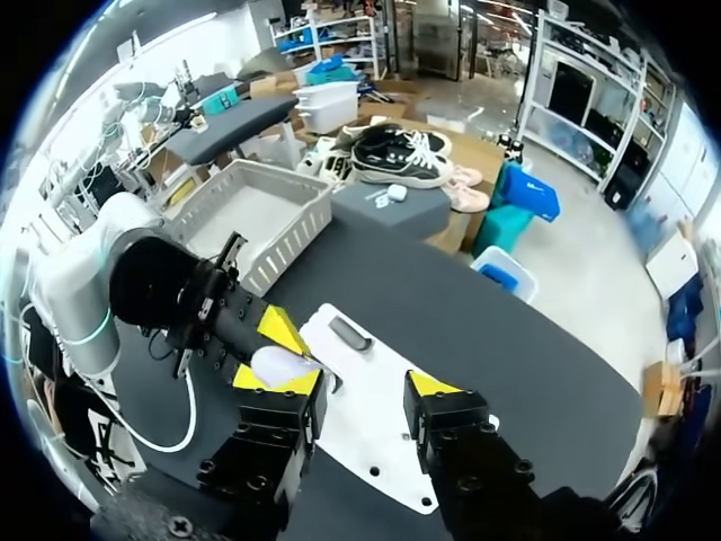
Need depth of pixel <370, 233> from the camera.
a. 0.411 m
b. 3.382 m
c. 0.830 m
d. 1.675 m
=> a
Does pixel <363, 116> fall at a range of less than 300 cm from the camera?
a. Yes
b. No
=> a
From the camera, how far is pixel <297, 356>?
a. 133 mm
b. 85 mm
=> a
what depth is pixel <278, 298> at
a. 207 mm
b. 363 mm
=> b
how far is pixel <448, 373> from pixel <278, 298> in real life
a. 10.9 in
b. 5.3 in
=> a
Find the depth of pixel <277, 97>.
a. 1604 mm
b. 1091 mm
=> b
